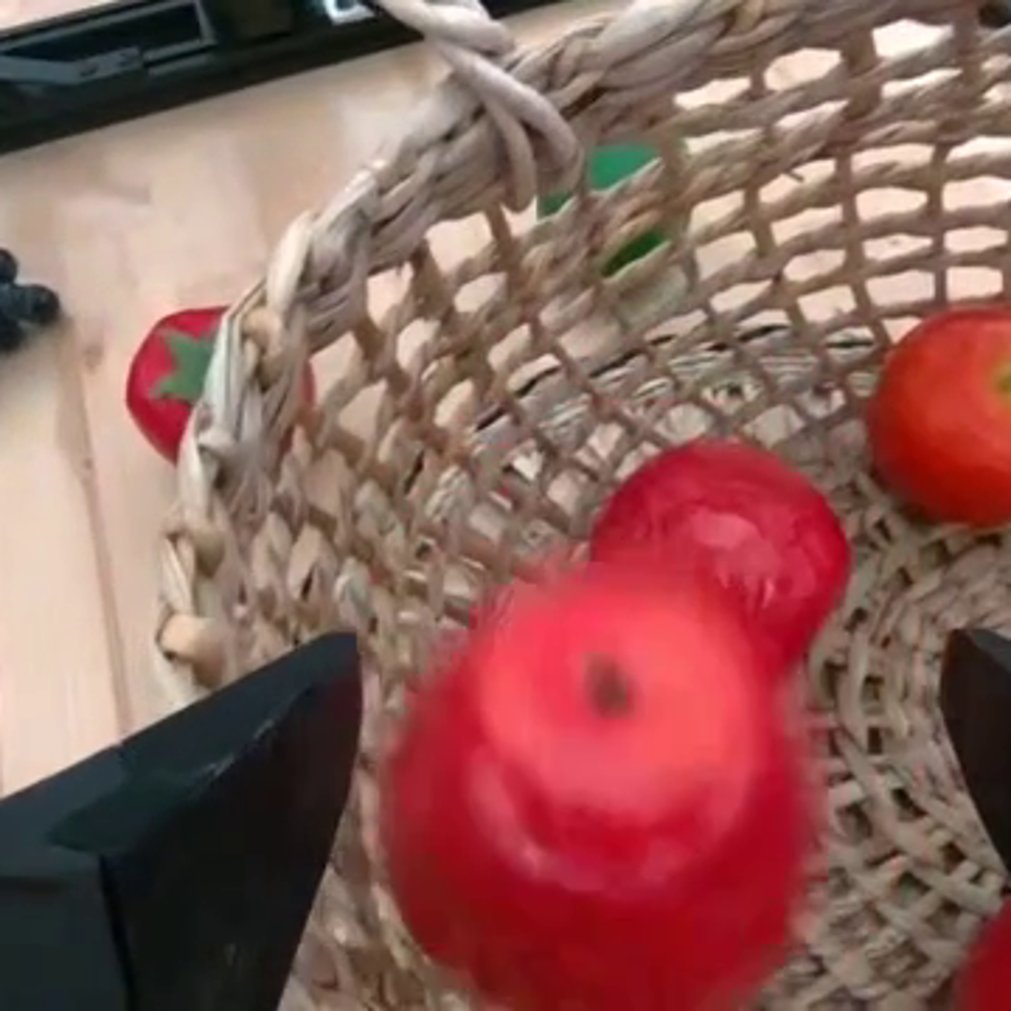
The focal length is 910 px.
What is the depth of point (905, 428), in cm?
29.3
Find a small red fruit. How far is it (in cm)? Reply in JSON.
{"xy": [992, 402], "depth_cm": 28.3}
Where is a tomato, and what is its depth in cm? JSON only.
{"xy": [169, 366], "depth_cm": 31.7}
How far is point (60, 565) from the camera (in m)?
0.349
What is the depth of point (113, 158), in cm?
45.8
